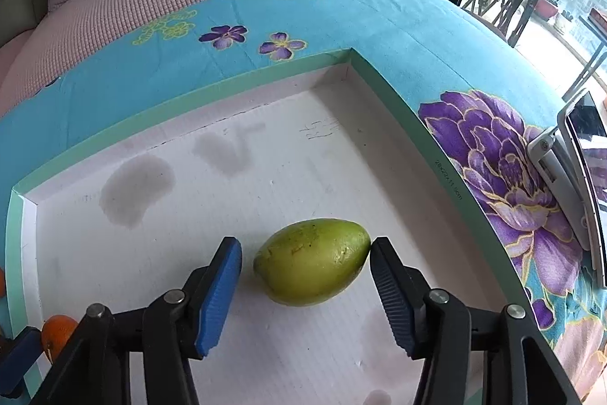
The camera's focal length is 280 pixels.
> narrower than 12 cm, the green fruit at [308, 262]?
Yes.
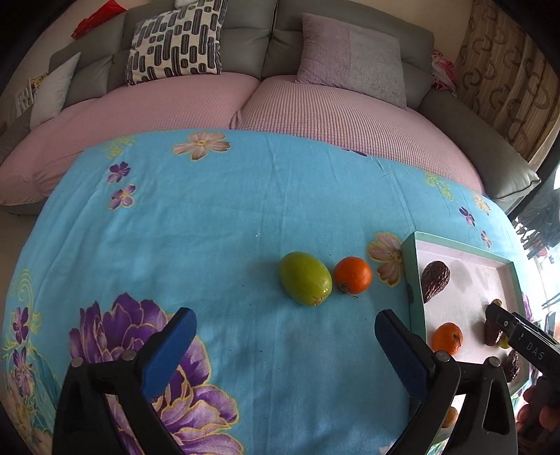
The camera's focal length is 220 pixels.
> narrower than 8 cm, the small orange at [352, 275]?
Yes.
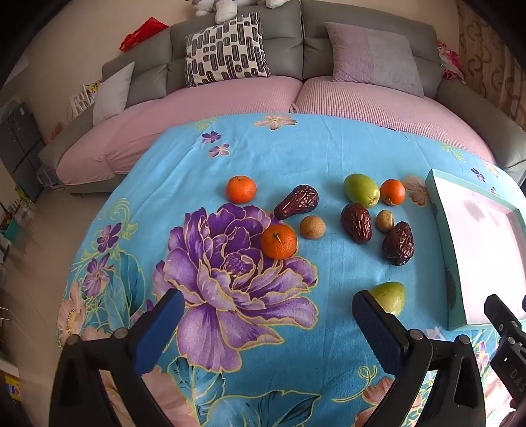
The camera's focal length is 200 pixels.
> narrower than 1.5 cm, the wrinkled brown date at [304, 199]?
No.
